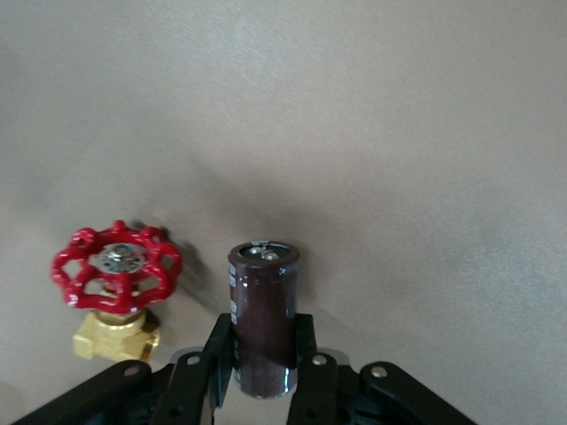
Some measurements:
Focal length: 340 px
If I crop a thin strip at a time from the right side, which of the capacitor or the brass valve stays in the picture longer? The brass valve
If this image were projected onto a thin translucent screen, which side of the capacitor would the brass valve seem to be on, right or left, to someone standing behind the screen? Right
